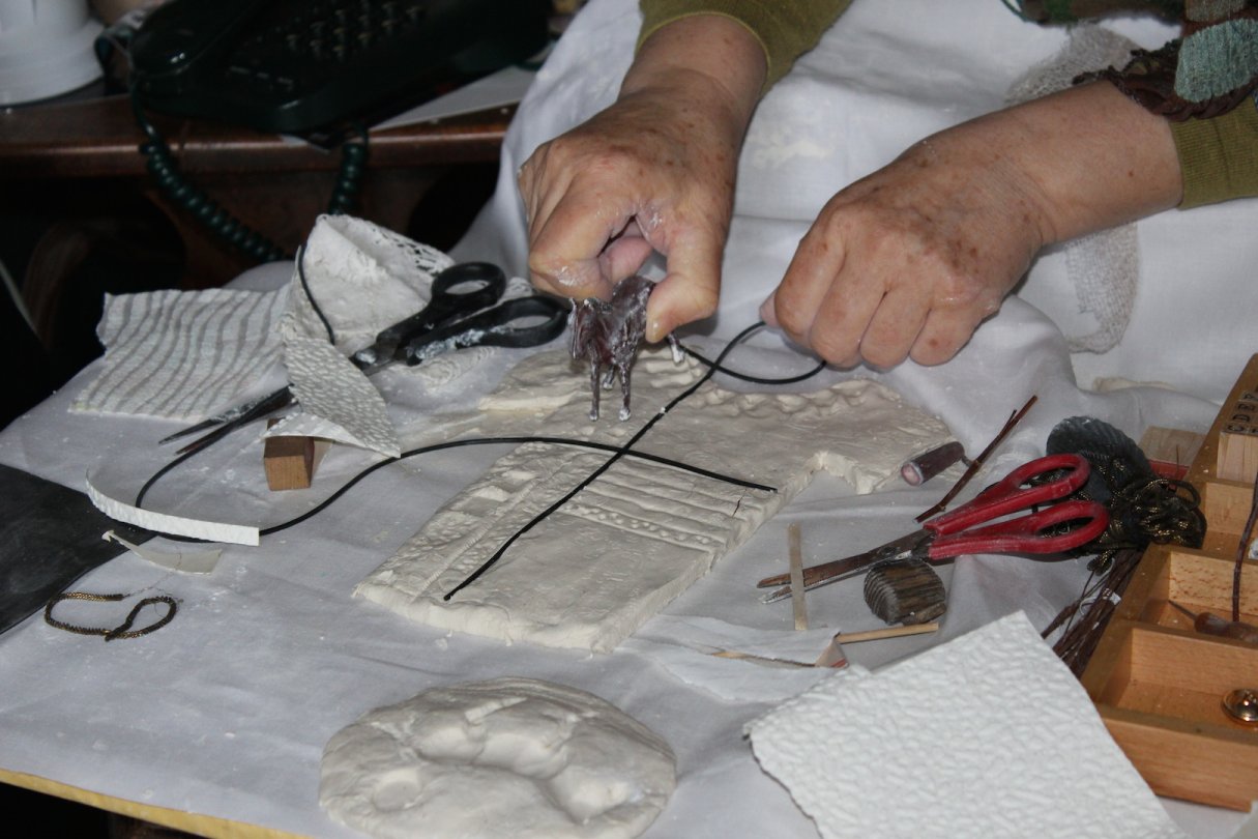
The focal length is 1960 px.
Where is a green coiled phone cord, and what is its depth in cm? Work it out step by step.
Position in the image: (224, 218)
Endpoints: (153, 177), (355, 203)
Apparent size = √((355 − 153)² + (203 − 177)²) = 204 px
Physical size ≈ 11.8 cm
Depth = focal length × physical size ÷ apparent size = 1960 × 11.8 ÷ 204 = 113.4 cm
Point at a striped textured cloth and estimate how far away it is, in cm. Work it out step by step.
Position in the image: (183, 351)
Endpoints: (76, 399), (282, 313)
Apparent size = √((282 − 76)² + (399 − 313)²) = 223 px
Physical size ≈ 10.7 cm
Depth = focal length × physical size ÷ apparent size = 1960 × 10.7 ÷ 223 = 94.0 cm
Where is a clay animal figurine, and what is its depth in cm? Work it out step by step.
Position in the image: (613, 336)
Endpoints: (595, 420), (626, 277)
Apparent size = √((626 − 595)² + (420 − 277)²) = 146 px
Physical size ≈ 6.2 cm
Depth = focal length × physical size ÷ apparent size = 1960 × 6.2 ÷ 146 = 83.2 cm
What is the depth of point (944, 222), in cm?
83.5
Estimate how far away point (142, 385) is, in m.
0.907
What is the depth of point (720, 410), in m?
0.862
